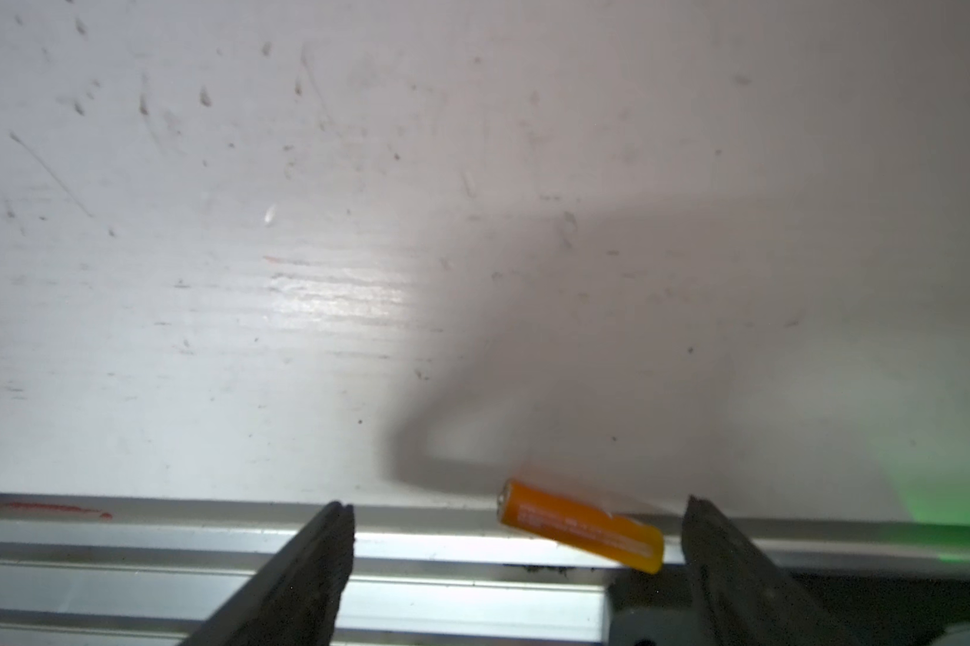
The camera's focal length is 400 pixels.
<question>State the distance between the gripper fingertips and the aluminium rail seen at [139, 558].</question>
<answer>12.6 cm</answer>
